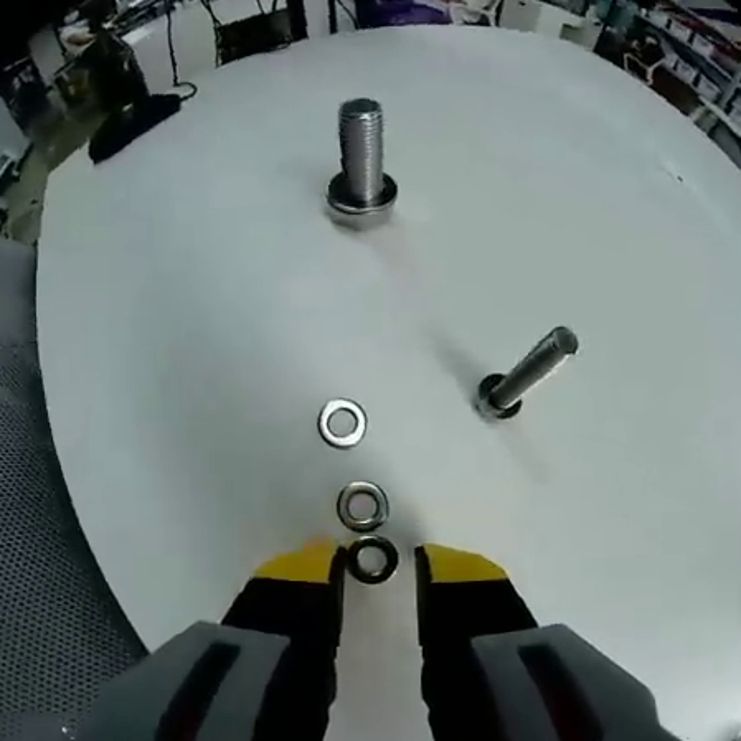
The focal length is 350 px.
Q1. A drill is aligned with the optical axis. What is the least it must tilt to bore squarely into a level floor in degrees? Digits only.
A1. 21

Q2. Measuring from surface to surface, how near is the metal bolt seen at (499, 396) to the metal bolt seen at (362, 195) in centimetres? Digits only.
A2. 9

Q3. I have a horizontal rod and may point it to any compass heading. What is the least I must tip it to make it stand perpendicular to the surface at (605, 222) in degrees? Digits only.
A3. 90

